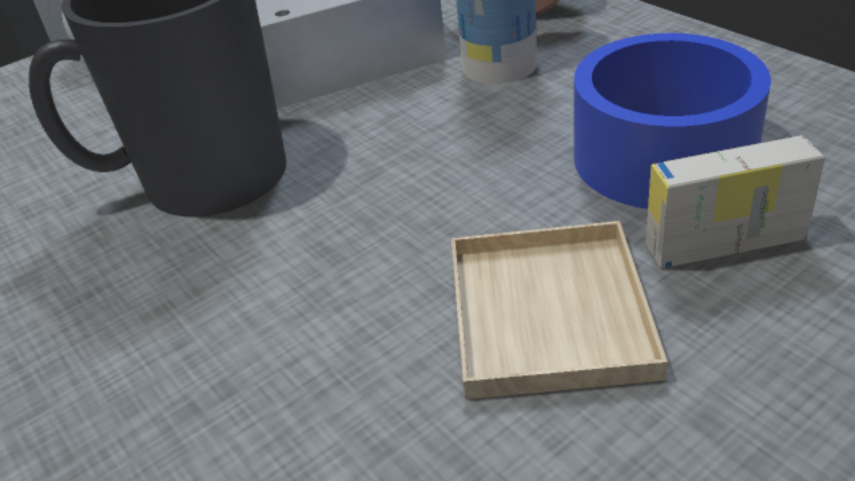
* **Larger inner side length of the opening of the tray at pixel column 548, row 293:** 0.085 metres
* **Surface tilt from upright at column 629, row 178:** 0°
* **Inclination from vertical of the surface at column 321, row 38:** 0°
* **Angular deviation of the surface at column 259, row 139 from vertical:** 3°
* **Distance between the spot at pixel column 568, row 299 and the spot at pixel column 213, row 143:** 0.192 metres
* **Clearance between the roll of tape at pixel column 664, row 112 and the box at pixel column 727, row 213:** 0.019 metres
